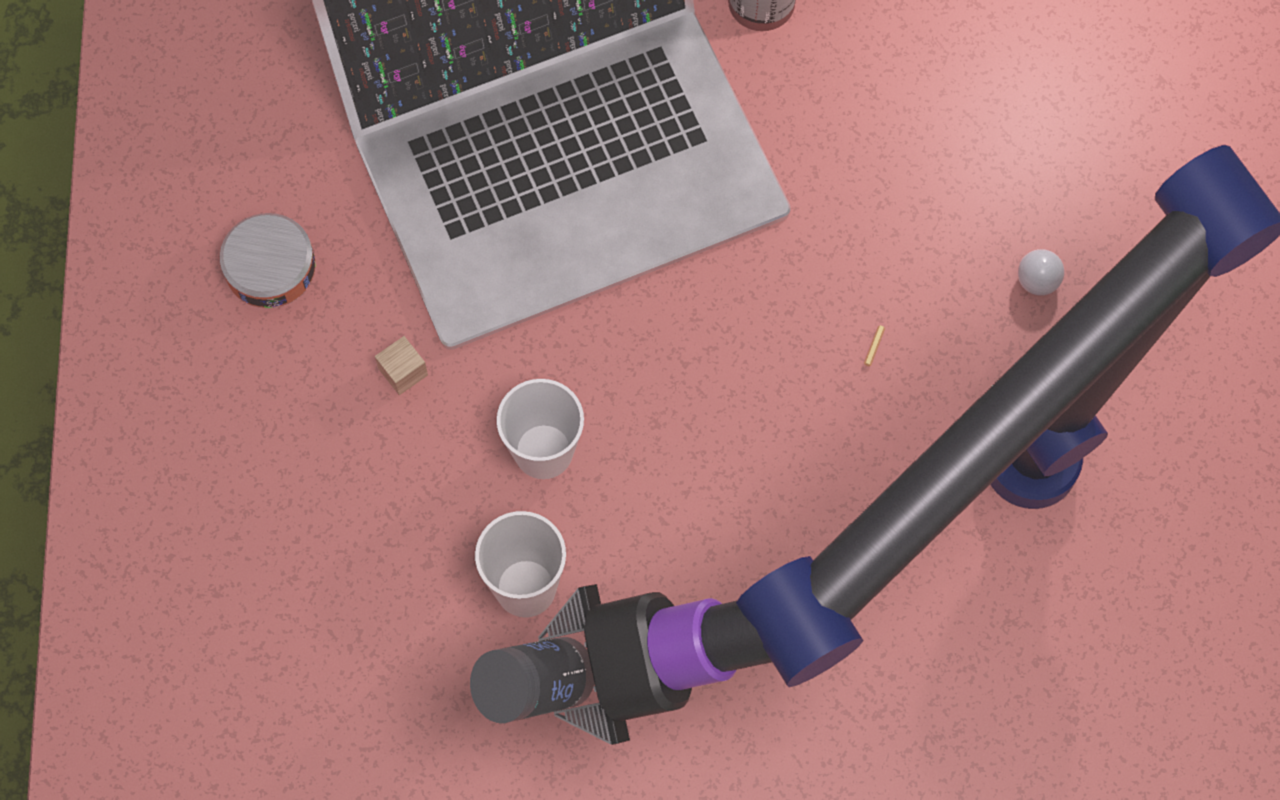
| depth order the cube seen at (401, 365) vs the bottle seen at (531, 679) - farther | cube |
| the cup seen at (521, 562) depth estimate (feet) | 6.6 |
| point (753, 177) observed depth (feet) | 7.0 |
